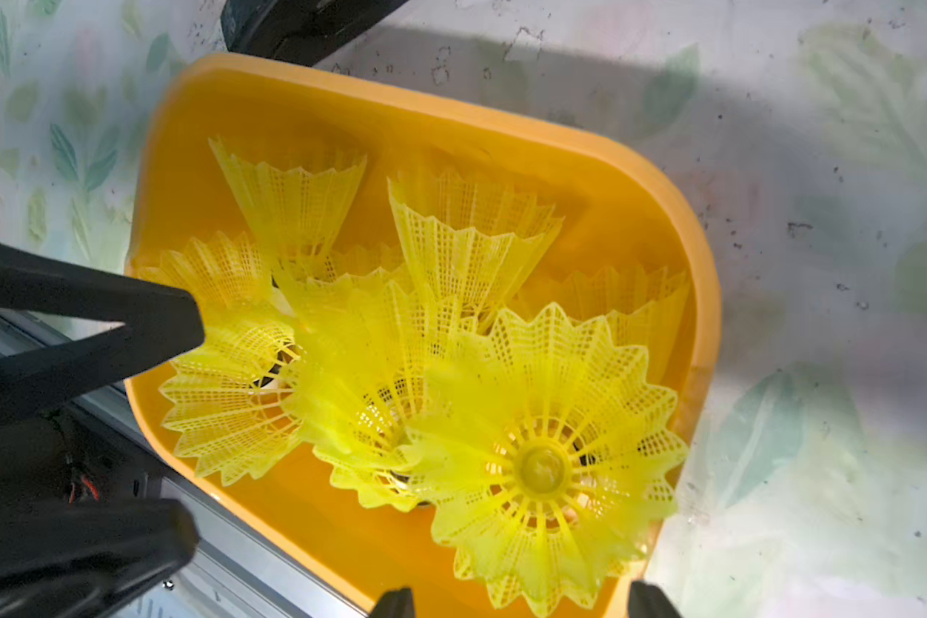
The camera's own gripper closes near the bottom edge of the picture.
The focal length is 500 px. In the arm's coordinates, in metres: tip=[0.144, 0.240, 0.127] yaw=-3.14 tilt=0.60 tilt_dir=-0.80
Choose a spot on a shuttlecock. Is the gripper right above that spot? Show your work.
Shuttlecock: at (545, 472)
Spot straight below the gripper: (573, 517)
Offset right in the picture: about -0.009 m
Offset up in the picture: about 0.010 m
Picture right, in the arm's axes = (cos(yaw), sin(yaw)) = (cos(-3.14), sin(-3.14)) = (-1.000, -0.002)
Picture up, in the arm's axes = (-sin(yaw), cos(yaw)) = (0.002, -1.000)
Move = offset right * picture right + offset up * picture up = -0.009 * (-1.000, -0.002) + 0.010 * (0.002, -1.000) = (0.009, -0.010) m
New position = tip + move = (0.144, 0.240) + (0.009, -0.010) = (0.153, 0.230) m
Length of the move = sqrt(0.009^2 + (-0.010)^2) = 0.013 m
Lined up (within 0.02 m)? 0.013 < 0.02, so yes
